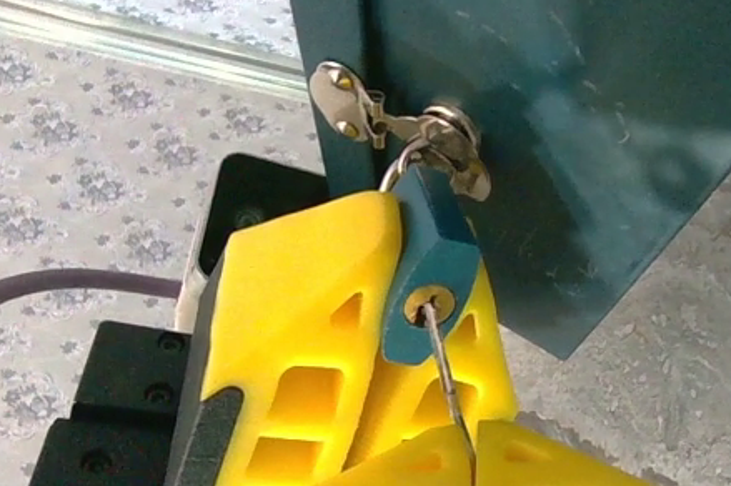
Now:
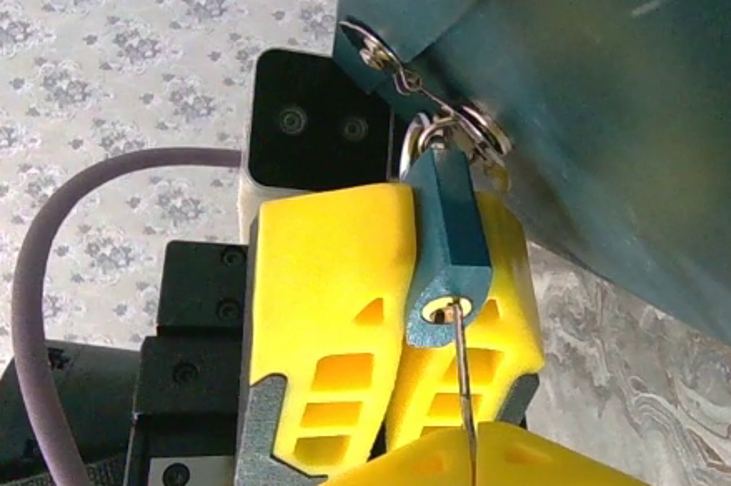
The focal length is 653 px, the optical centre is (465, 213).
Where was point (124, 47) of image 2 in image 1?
[87, 188]
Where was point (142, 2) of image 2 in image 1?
[114, 146]
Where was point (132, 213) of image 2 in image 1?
[64, 359]
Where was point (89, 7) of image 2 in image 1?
[58, 148]
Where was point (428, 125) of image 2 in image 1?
moved
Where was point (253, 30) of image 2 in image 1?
hidden
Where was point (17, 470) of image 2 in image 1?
out of view
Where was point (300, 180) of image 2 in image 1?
hidden
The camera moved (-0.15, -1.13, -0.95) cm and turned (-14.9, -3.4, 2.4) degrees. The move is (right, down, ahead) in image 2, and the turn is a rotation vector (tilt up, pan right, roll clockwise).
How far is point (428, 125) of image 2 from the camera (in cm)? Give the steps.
Match in image 1: it moved, so can't triangulate
Depth ≈ 11.4 cm
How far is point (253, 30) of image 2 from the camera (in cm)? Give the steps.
Match in image 1: hidden, so can't triangulate
Depth ≈ 74.7 cm
